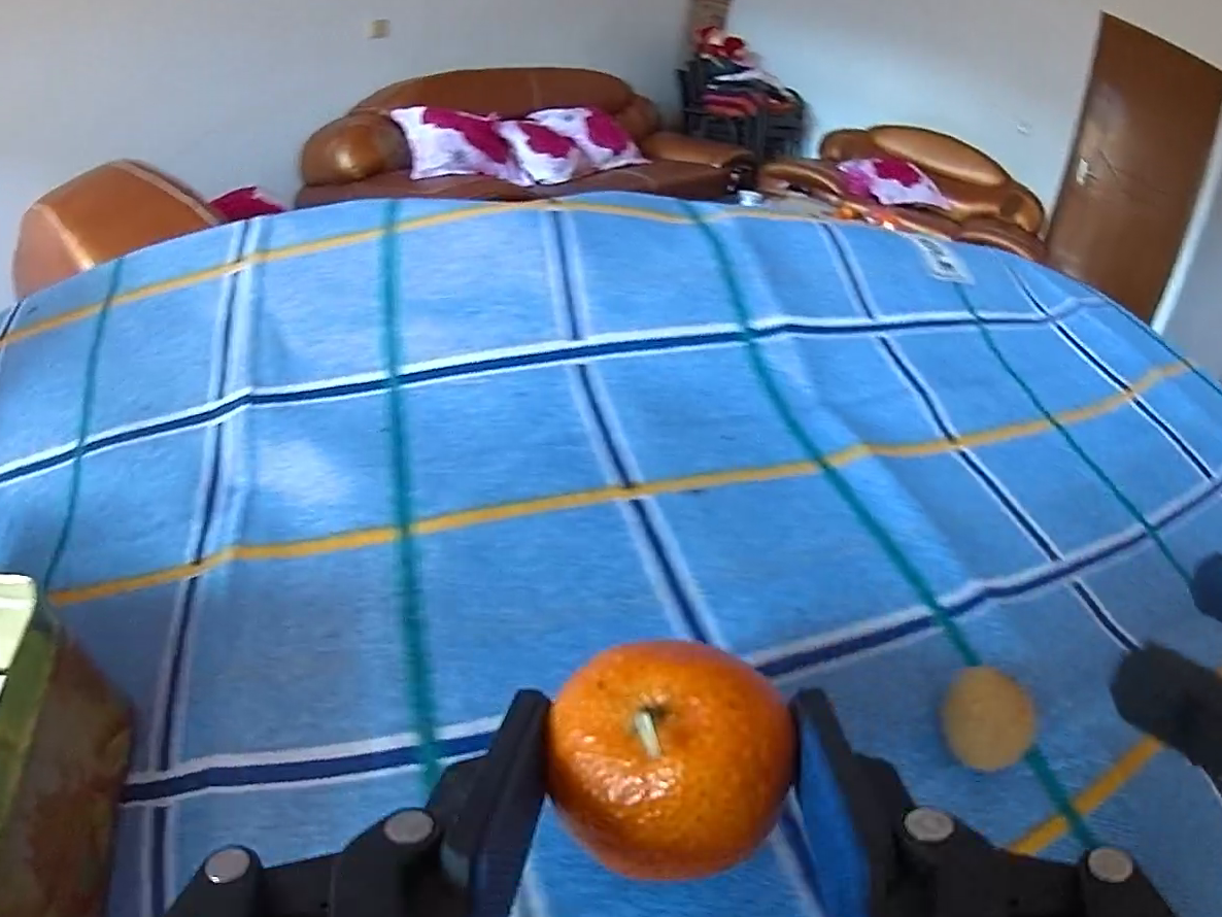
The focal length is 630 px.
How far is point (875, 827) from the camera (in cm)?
7.6
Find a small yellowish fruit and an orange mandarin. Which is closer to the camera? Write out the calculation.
Small yellowish fruit: pixel (987, 719), depth ~ 14.7 cm
Orange mandarin: pixel (670, 760), depth ~ 9.3 cm
Compare the depths: 9.3 < 14.7
Closer: orange mandarin
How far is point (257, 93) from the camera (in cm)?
148.9
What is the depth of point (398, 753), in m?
0.137
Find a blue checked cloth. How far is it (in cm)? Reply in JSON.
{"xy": [585, 420], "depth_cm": 23.6}
